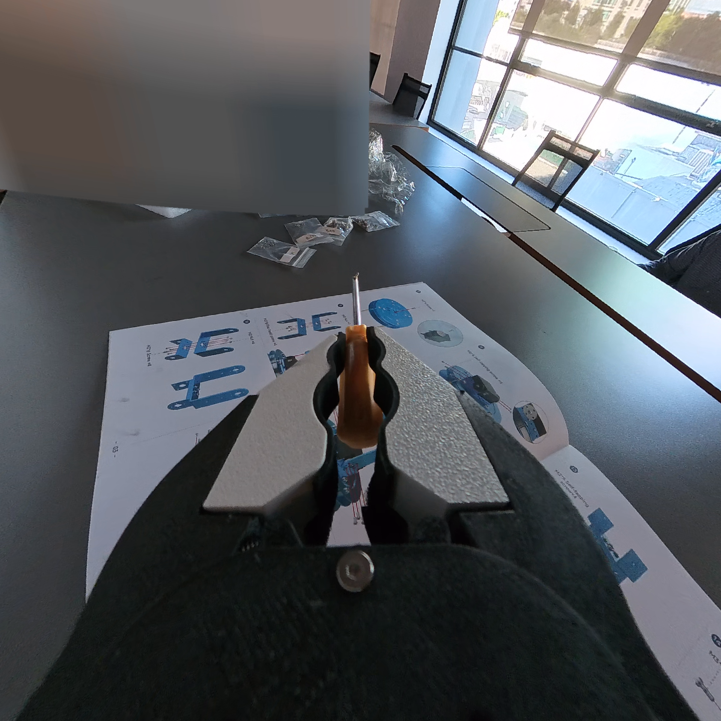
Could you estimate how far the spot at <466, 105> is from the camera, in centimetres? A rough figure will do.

407

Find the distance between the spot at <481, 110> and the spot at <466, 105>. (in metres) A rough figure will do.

0.30

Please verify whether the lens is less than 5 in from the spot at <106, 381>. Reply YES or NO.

NO

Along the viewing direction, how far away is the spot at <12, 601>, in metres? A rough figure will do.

0.13

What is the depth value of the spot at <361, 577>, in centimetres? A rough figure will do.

5

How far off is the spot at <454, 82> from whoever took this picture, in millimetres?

4153

